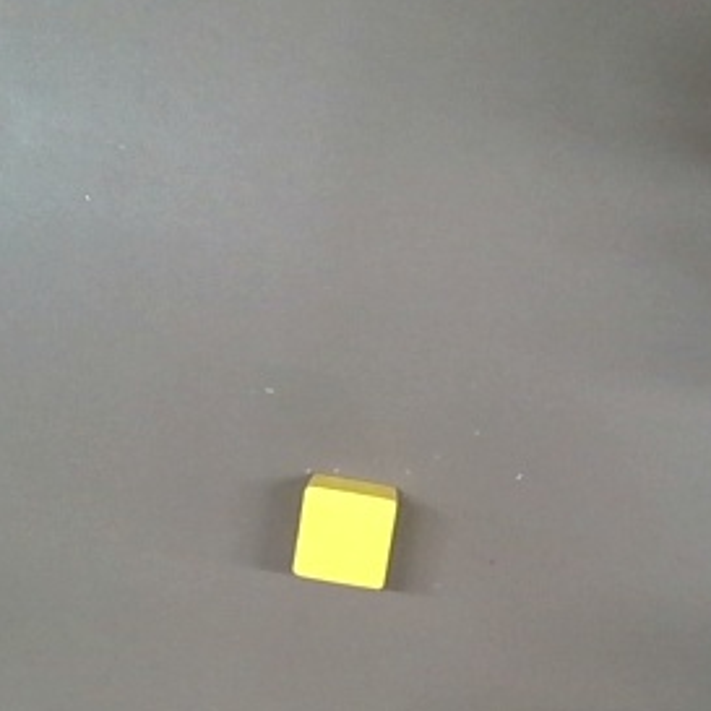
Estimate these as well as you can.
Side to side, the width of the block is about 4.8 centimetres.
